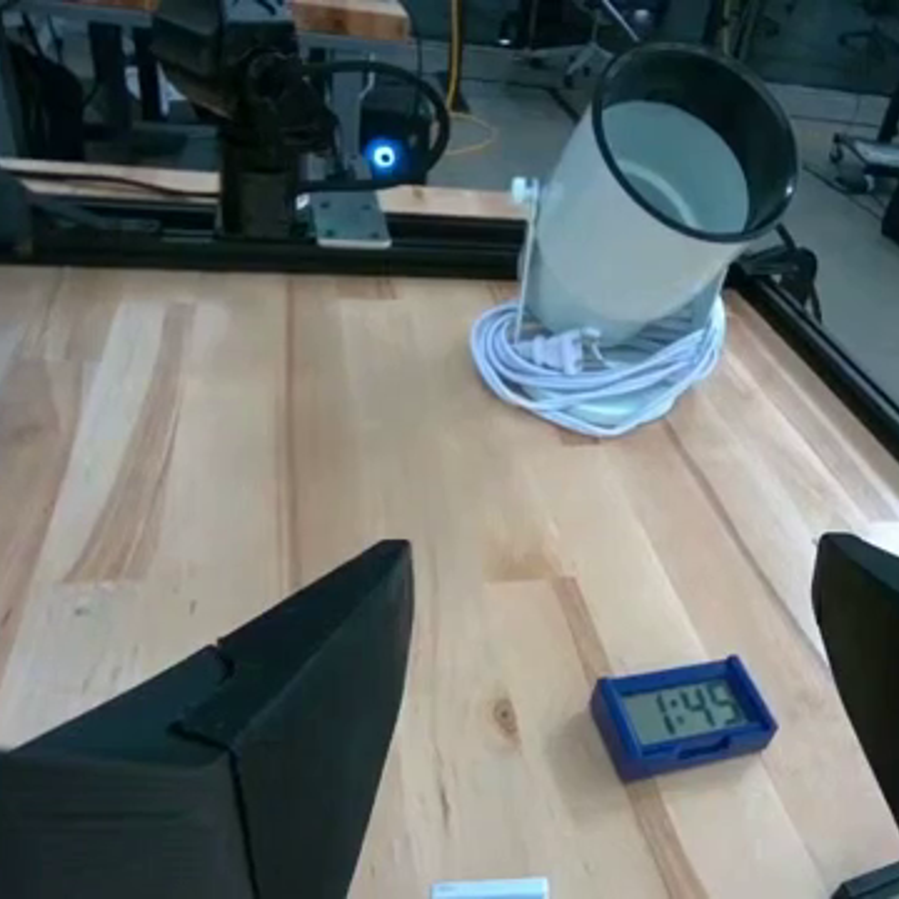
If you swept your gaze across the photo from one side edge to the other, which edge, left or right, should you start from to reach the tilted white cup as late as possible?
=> left
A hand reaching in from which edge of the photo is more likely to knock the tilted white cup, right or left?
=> right
